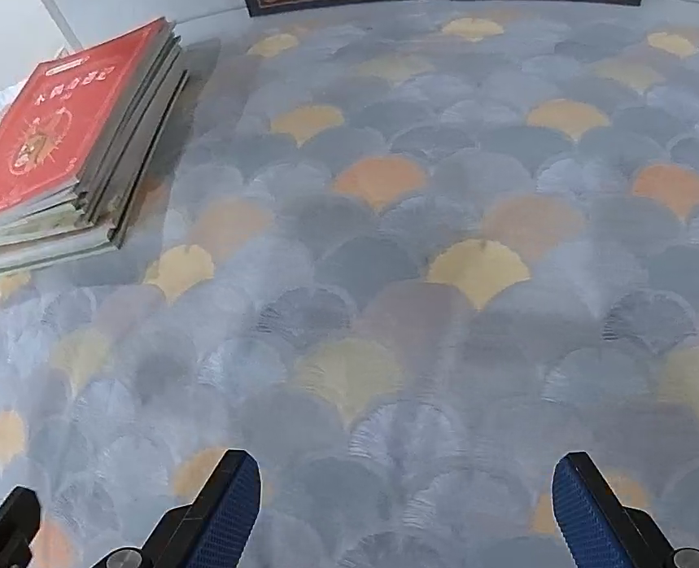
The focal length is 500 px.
### If I'm looking through this camera, how far away is pixel (411, 179)? Answer in mm. Number only.
320

### Pixel (358, 231) from pixel (556, 217), distance? Answer in mm. Number only.
121

### Give an estimate of the distance between pixel (368, 517) and pixel (647, 341). Answer in mm. Number only.
172

### Is pixel (358, 231) nearer to the camera than pixel (368, 517), or the other way round?
pixel (368, 517)

### Check whether the distance from the camera to pixel (600, 59) exceeds 100 mm. Reply YES or NO.
YES.

